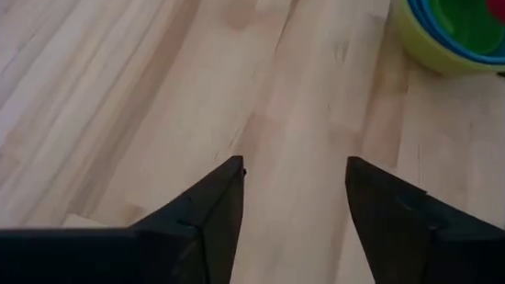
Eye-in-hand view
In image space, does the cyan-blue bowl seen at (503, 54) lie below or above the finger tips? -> above
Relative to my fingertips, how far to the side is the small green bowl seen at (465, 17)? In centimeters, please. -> right: 23.3cm
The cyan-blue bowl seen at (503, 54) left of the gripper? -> no
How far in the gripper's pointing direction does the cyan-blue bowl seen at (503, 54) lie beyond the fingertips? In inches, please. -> 9.6in
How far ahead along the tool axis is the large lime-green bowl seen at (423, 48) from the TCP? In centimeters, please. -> 25.8cm
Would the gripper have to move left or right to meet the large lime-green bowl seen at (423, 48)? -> right
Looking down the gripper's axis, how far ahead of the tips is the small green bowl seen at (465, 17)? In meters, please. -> 0.303m
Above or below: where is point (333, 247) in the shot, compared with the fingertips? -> below
